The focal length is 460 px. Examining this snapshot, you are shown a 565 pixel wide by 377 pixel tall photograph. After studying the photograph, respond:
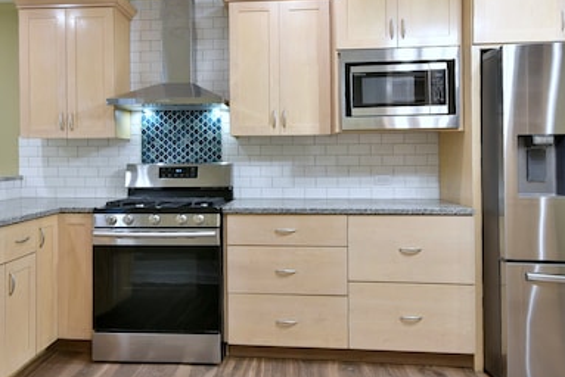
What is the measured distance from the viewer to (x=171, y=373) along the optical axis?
2613 millimetres

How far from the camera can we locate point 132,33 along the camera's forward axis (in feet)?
10.9

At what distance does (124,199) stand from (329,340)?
5.17ft

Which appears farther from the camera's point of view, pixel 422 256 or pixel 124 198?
pixel 124 198

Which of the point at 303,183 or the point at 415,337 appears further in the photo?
the point at 303,183

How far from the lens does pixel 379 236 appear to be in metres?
2.71

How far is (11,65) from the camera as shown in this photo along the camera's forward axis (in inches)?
136

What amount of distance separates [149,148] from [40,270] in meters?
1.17

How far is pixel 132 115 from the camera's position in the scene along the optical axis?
3.36m

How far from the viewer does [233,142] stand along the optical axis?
333 cm

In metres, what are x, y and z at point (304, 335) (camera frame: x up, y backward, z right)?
(-0.85, -2.75, 0.12)

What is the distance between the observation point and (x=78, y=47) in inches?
119

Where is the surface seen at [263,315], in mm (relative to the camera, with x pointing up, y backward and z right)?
(-745, -2765, -120)

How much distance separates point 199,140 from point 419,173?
1.57 meters

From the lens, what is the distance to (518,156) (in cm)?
248

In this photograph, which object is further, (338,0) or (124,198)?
(124,198)

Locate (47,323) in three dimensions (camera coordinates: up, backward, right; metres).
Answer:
(-0.78, -2.64, -1.37)

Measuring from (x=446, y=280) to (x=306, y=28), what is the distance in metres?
1.74

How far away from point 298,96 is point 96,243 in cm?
155

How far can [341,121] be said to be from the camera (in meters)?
2.87

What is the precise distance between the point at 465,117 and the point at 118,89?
2.25 metres
